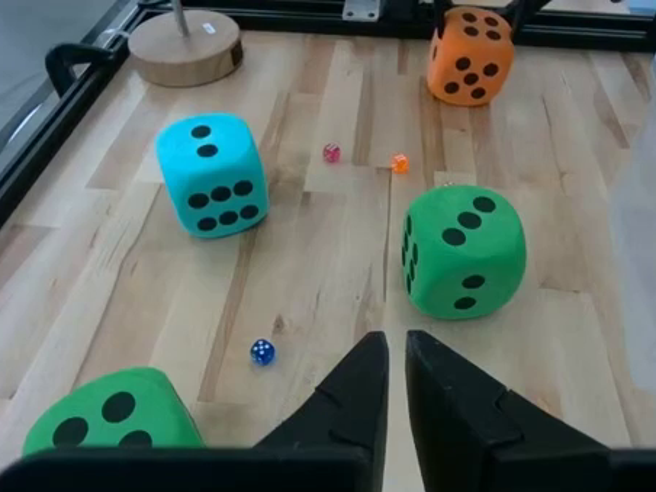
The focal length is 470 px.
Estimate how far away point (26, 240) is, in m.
0.424
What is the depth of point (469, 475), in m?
0.066
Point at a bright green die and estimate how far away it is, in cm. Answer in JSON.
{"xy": [124, 411], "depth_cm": 24.9}
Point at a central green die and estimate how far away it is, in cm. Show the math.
Pixel: (462, 225)
Opposite edges: (464, 186), (464, 318)
Apparent size = 318 − 186 = 132 px
True size ≈ 10.2 cm
Depth = focal length × true size ÷ apparent size = 470 × 10.2 ÷ 132 = 36.3 cm
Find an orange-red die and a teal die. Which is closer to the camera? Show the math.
Orange-red die: pixel (472, 51), depth ≈ 51.1 cm
Teal die: pixel (208, 151), depth ≈ 38.7 cm
Compare the depths: 38.7 < 51.1
Closer to the camera: teal die
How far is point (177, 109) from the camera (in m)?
0.551
